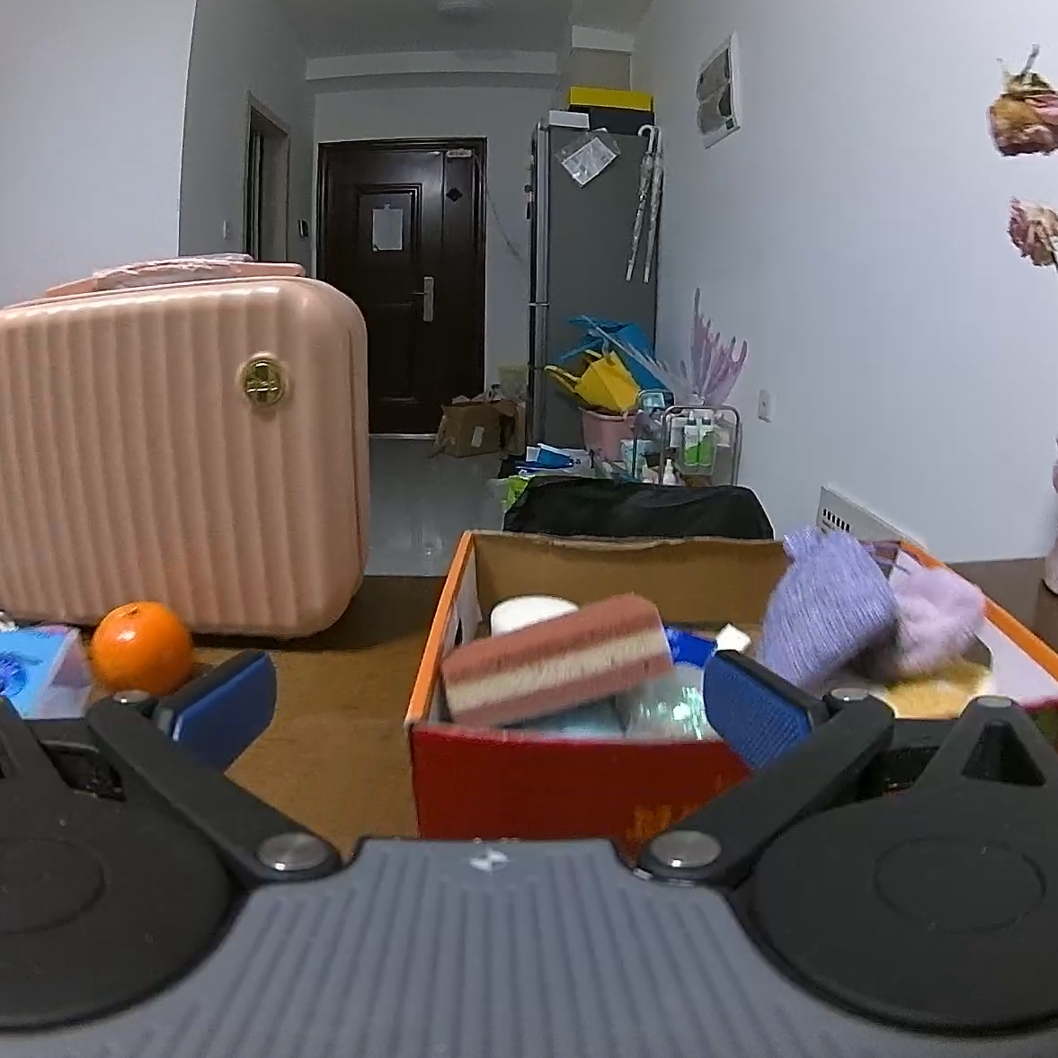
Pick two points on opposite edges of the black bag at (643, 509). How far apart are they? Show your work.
True size ≈ 46.4 cm
Edge pixels: (512, 505), (765, 513)
Size in the image = √((765 − 512)² + (513 − 505)²) = 253 px
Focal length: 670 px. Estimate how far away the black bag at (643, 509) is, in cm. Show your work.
Depth = focal length × true size ÷ size in the image = 670 × 46.4 ÷ 253 = 122.9 cm
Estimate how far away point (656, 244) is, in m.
2.78
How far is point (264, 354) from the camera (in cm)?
36.4
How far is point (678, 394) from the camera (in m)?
2.50
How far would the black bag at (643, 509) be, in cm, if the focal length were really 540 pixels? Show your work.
Depth = focal length × true size ÷ size in the image = 540 × 46.4 ÷ 253 = 99.0 cm
